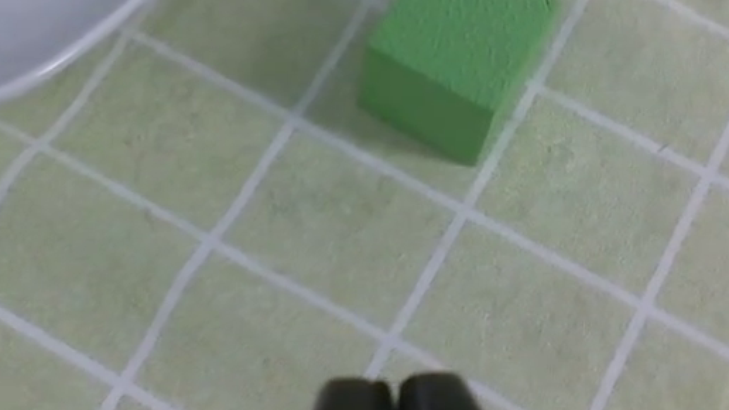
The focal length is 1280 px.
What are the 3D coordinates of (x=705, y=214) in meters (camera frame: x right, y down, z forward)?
(0.083, 0.002, 0.315)

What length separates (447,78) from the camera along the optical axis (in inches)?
11.27

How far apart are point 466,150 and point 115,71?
3.56 inches

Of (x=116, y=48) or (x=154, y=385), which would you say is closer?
(x=154, y=385)

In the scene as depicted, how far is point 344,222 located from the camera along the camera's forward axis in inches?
12.15

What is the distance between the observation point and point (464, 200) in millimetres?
313

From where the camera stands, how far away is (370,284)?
0.303 m

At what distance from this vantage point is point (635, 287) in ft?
1.009

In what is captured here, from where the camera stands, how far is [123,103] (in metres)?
0.316

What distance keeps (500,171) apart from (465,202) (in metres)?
0.012

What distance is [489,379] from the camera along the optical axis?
297 mm

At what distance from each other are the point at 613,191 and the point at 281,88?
0.283 ft

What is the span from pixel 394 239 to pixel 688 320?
0.234 feet

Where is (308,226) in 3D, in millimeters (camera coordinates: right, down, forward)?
(-13, 5, 308)

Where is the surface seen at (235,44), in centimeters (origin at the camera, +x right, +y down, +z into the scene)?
(-3.3, -4.1, 32.4)

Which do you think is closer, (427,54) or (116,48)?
(427,54)

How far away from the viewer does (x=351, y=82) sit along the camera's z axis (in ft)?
1.058

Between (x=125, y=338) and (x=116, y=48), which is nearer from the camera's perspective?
(x=125, y=338)

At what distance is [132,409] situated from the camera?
11.41 inches

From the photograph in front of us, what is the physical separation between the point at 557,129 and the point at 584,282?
0.131 feet

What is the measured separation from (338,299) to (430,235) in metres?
0.027
